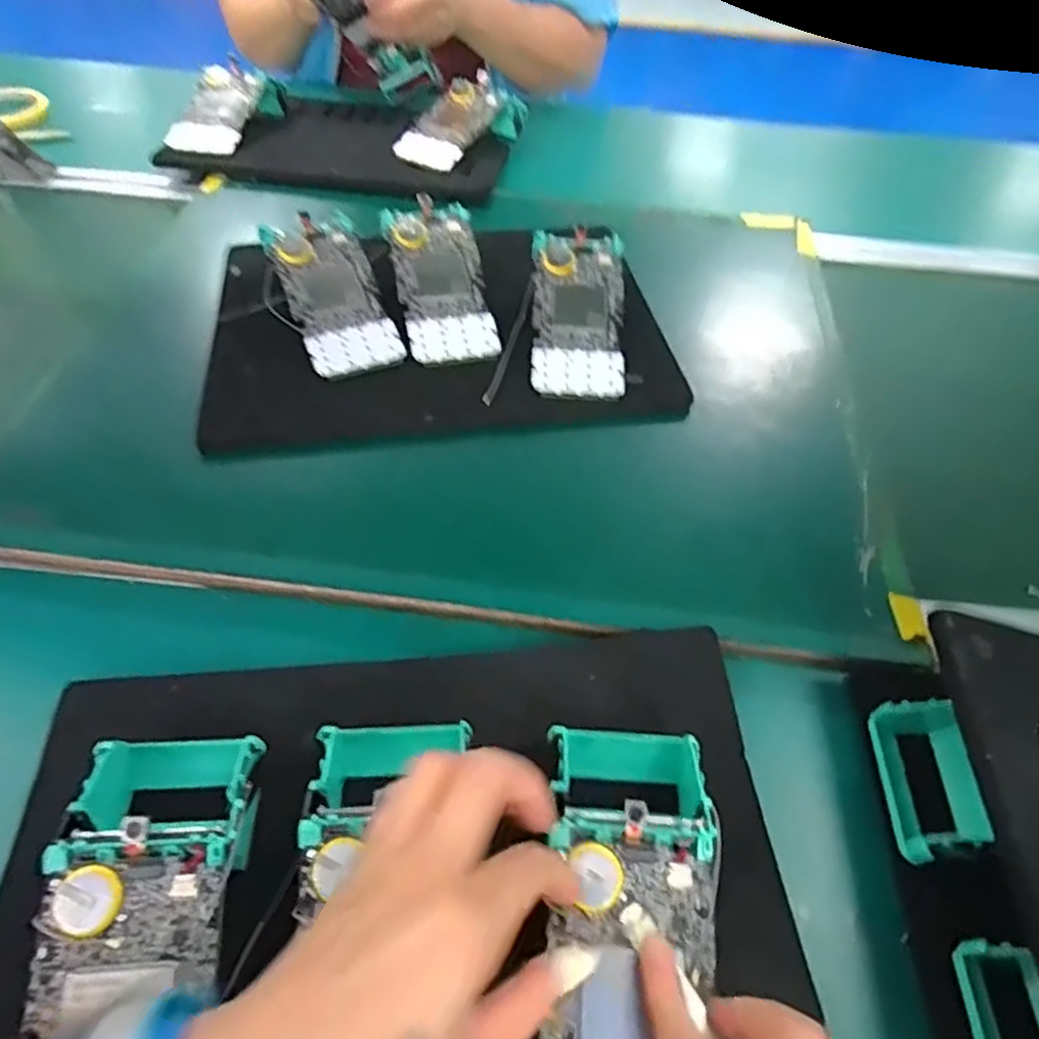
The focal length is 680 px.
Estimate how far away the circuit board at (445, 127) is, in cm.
74.0
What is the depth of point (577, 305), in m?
0.506
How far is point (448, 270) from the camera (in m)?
0.524
